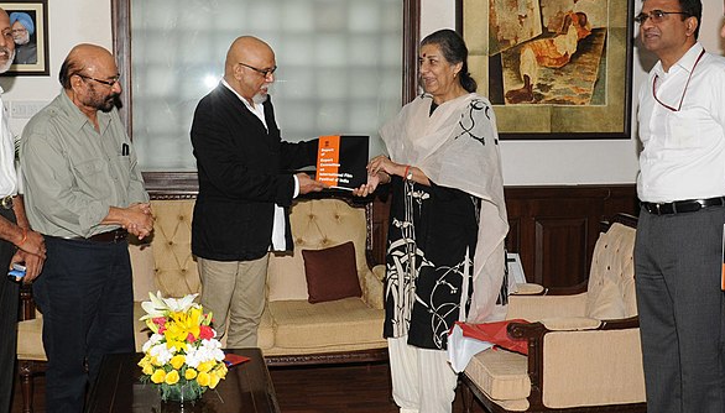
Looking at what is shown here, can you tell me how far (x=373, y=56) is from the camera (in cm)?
588

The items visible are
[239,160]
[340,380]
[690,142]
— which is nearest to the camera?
[690,142]

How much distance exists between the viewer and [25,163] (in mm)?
3807

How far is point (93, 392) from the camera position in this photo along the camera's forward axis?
3.39 meters

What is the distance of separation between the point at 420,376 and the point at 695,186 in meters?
1.65

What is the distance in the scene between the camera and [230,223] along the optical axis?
4.31 m

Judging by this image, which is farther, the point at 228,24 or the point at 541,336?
the point at 228,24

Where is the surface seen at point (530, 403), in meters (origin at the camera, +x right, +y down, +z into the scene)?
(0.73, 0.86, 4.13)

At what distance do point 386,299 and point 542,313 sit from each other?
0.80 meters

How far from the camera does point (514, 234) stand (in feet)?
19.5

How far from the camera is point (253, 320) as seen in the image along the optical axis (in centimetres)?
452

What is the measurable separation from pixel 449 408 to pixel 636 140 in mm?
2526

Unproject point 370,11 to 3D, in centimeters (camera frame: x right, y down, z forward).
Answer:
(5, -120, 585)

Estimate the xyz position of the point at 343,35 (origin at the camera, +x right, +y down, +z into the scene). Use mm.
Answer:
(-120, -1059, 5845)

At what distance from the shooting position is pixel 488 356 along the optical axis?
4357 millimetres

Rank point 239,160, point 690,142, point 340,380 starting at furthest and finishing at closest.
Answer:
point 340,380 > point 239,160 > point 690,142

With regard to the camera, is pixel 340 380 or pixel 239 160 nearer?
pixel 239 160

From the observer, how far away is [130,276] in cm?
406

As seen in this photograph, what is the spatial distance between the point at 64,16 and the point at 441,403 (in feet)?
10.2

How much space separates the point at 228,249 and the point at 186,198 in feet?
4.32

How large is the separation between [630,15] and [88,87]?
3652 mm

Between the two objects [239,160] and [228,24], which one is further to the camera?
[228,24]

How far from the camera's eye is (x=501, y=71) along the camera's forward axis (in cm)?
593
